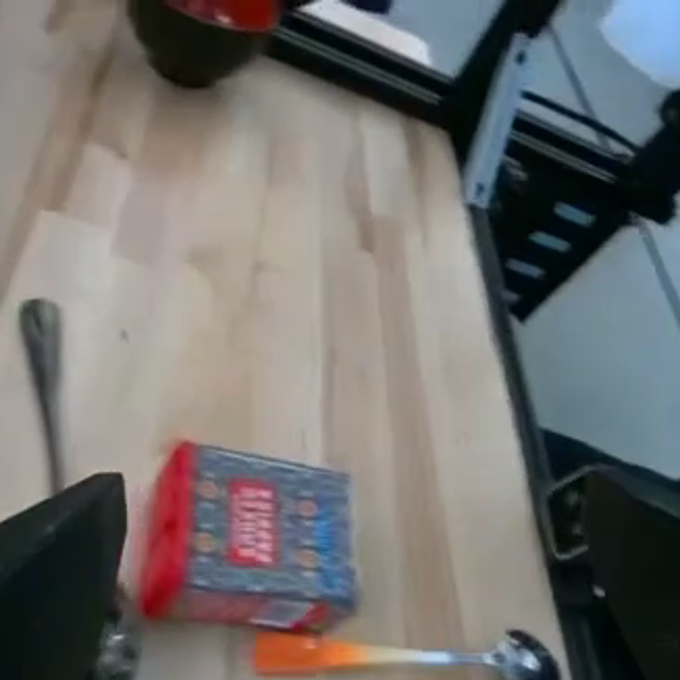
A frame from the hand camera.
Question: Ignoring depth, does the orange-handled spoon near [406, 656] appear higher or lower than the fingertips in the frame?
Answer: Lower

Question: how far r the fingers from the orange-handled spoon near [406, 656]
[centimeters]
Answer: About 22.3 centimetres

